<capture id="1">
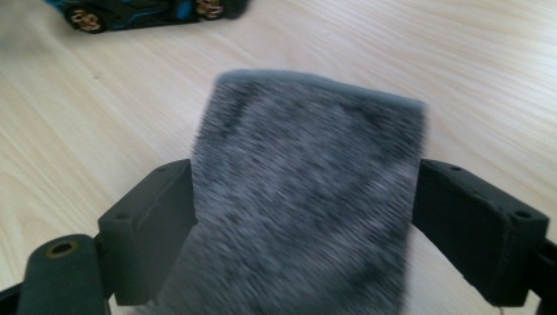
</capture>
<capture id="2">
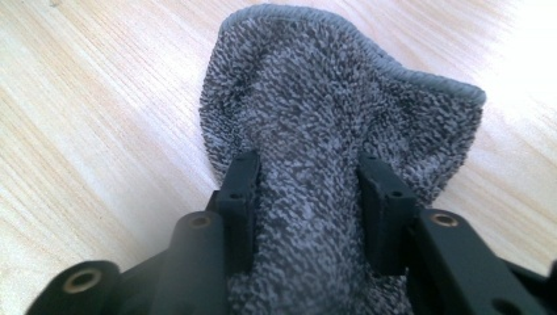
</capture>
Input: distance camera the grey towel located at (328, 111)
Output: Judging by eye, the grey towel located at (328, 111) is 9.6 cm from the camera.
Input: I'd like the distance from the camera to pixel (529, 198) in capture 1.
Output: The range from the camera to pixel (529, 198) in capture 1 is 14.0 cm.
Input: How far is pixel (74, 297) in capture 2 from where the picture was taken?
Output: In camera coordinates, pixel (74, 297) in capture 2 has a depth of 5.0 cm.
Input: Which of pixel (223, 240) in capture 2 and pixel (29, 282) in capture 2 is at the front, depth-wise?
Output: Looking at pixel (223, 240) in capture 2 and pixel (29, 282) in capture 2, the camera sits closer to pixel (223, 240) in capture 2.
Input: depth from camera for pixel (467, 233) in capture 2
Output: Pixel (467, 233) in capture 2 lies at roughly 6.3 cm from the camera.
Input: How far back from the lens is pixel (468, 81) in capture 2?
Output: The estimated depth of pixel (468, 81) in capture 2 from the camera is 14.1 cm.
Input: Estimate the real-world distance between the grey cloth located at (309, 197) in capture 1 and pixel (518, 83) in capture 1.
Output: Taking depth into account, the grey cloth located at (309, 197) in capture 1 and pixel (518, 83) in capture 1 are 15.0 cm apart.
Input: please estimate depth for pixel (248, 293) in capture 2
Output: Pixel (248, 293) in capture 2 lies at roughly 7.1 cm from the camera.
